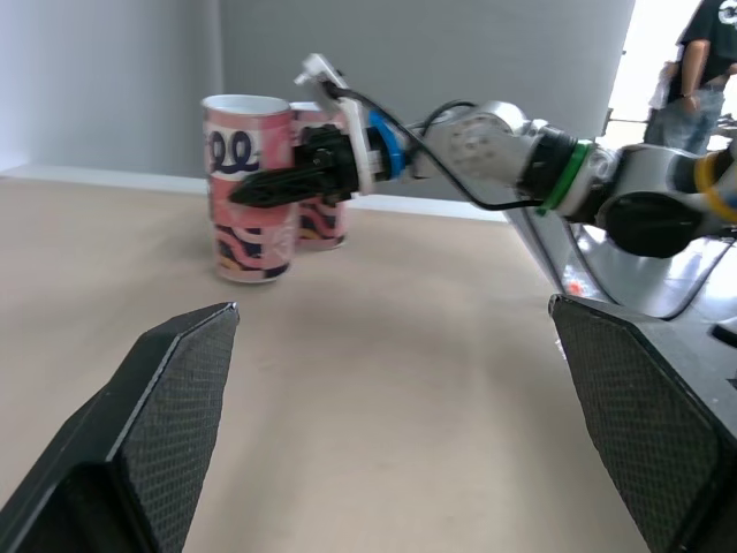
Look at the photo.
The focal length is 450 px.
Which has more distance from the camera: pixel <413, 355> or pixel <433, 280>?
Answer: pixel <433, 280>
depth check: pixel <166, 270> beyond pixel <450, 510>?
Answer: yes
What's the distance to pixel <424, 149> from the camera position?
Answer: 0.38m
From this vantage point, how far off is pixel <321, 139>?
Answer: 0.37m
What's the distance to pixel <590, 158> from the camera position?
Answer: 0.36m
